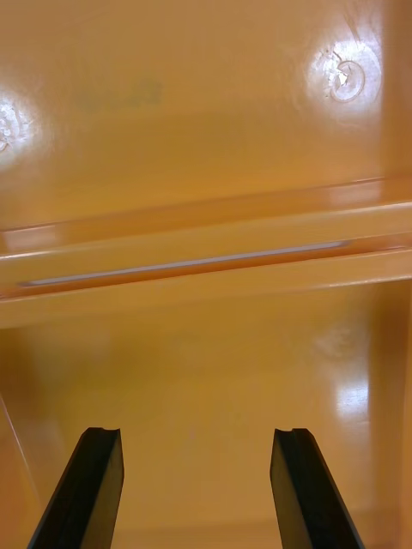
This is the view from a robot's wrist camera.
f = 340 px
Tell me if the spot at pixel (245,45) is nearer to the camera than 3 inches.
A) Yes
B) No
B
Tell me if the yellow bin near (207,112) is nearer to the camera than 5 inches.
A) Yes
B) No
B
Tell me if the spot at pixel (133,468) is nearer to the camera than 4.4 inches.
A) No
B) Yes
A
